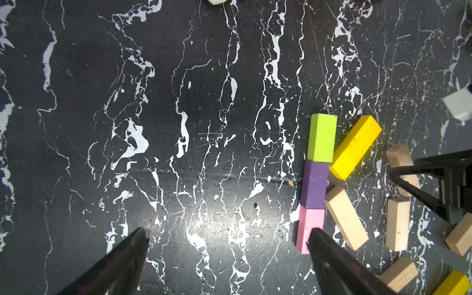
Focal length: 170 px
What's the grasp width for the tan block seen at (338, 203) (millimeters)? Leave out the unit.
34
